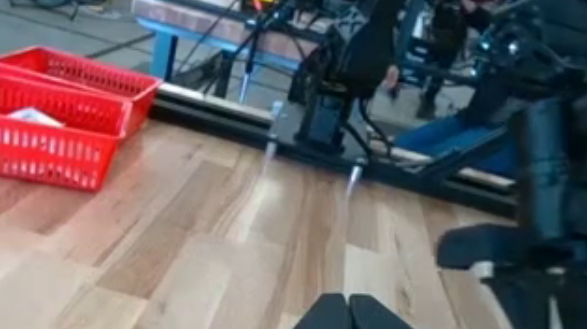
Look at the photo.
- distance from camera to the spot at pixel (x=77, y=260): 421 millimetres
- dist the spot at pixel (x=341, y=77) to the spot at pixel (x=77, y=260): 391 millimetres
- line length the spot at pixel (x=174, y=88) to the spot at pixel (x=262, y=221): 350 millimetres
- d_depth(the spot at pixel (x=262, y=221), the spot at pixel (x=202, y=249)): 75 millimetres
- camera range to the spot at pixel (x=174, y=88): 842 millimetres
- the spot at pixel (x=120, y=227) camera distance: 483 millimetres
